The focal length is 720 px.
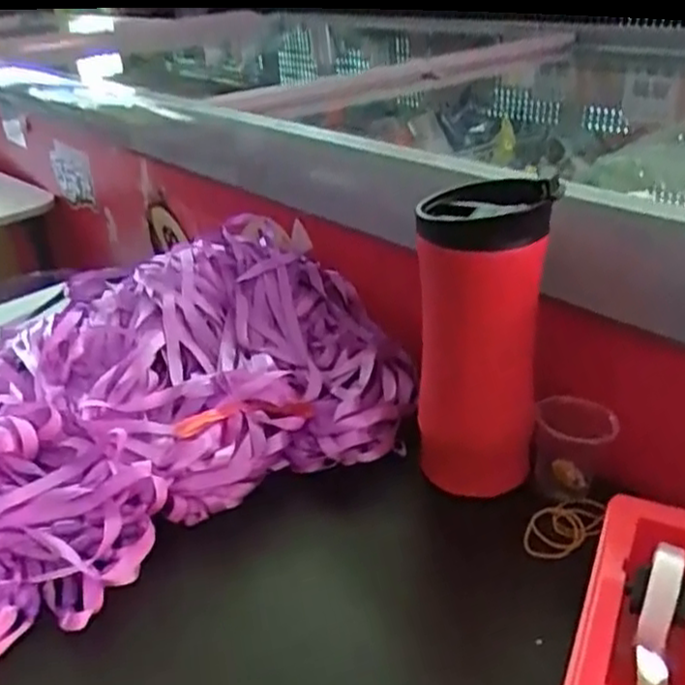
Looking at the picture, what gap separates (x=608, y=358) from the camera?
441mm

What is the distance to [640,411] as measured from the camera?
458 mm

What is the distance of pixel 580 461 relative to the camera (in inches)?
19.16

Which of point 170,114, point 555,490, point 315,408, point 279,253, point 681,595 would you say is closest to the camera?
point 681,595

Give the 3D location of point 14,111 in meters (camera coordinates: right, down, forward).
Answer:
(-0.706, -0.498, 1.556)

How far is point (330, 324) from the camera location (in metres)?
0.624

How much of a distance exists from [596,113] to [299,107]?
2.014 metres

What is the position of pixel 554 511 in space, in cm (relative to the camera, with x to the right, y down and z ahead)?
(13.3, 10.5, 45.0)

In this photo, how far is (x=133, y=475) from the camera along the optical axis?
431 mm

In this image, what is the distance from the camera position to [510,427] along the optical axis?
1.487 feet

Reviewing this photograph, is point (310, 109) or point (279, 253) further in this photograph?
point (310, 109)

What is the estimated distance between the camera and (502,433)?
455 millimetres

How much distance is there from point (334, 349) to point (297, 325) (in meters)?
0.042

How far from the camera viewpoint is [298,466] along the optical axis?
0.497 m

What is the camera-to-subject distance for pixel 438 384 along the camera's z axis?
44.7cm

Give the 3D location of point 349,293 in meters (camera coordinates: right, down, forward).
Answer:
(0.007, -0.045, 0.670)

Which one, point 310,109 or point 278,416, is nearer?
point 278,416

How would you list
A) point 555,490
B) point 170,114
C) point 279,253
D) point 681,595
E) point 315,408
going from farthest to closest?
point 170,114 → point 279,253 → point 315,408 → point 555,490 → point 681,595

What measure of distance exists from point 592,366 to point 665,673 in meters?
0.202

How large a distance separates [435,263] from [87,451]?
26.5cm

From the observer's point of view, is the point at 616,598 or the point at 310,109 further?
the point at 310,109

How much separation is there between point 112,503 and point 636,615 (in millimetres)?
293

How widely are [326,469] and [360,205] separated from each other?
1.486 ft
